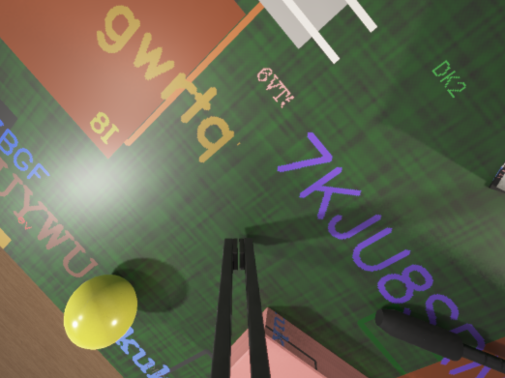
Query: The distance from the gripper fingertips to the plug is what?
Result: 10.5 centimetres
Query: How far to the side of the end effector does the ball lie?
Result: 7.6 centimetres to the left
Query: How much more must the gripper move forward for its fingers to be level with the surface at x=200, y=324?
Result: 1.9 centimetres
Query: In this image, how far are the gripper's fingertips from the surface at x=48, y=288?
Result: 15.6 centimetres
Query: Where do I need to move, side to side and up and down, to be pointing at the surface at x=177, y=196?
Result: 3.5 centimetres to the left / 2.4 centimetres up
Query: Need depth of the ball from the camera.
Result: 14.8 centimetres
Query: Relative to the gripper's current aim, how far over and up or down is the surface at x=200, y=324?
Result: 2.4 centimetres to the left / 6.4 centimetres down
